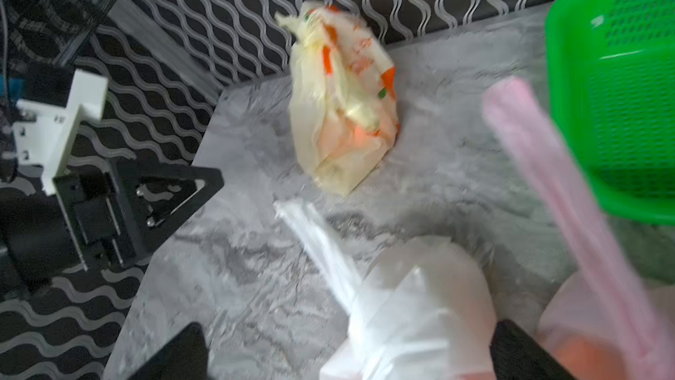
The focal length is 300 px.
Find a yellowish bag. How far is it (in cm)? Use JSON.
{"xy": [343, 101], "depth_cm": 39.6}
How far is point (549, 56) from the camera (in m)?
0.324
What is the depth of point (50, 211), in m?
0.206
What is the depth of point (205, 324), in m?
0.478
